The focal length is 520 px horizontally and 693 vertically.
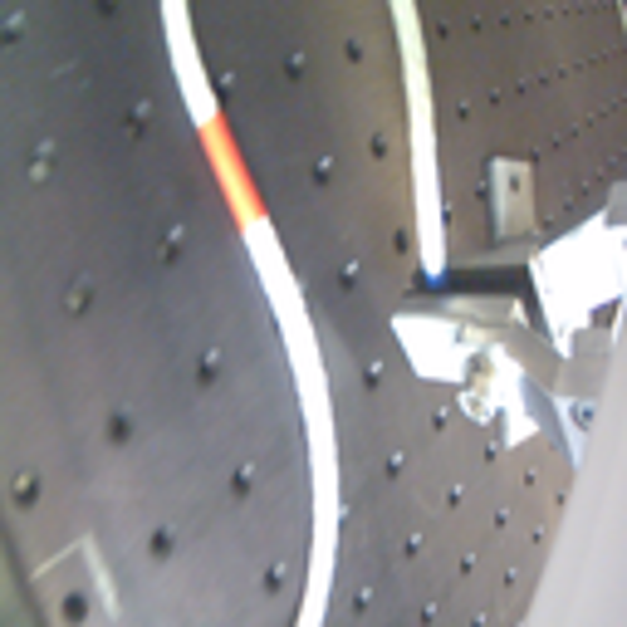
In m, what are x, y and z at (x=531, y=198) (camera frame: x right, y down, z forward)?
(0.095, -0.039, 0.209)

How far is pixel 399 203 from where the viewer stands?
0.167 meters

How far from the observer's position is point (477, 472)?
0.191m

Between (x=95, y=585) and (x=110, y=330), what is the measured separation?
45 mm

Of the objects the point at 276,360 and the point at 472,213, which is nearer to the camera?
the point at 276,360

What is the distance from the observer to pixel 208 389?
0.418 ft

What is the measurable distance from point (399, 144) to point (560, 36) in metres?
0.147

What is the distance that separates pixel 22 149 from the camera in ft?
0.331

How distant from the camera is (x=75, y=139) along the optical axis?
0.354ft

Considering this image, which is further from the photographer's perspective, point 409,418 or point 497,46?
point 497,46

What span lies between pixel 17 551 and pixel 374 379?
0.108 metres

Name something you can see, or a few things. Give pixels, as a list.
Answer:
- red band [232,173]

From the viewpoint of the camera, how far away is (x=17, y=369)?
0.100 m

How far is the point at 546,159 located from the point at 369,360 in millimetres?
133

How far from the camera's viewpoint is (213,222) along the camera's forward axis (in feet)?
0.422

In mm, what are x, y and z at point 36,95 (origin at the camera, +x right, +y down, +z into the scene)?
(-61, -37, 102)

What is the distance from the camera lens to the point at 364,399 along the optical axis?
0.157m

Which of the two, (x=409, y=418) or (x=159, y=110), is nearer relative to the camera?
(x=159, y=110)
